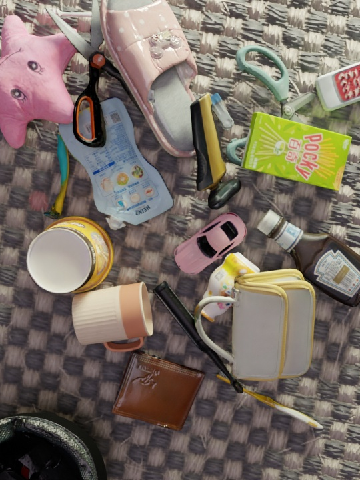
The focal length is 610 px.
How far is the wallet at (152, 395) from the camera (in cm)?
95.6
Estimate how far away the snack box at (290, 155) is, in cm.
91.8
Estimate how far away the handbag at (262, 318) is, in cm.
90.3
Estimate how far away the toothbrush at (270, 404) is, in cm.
97.3
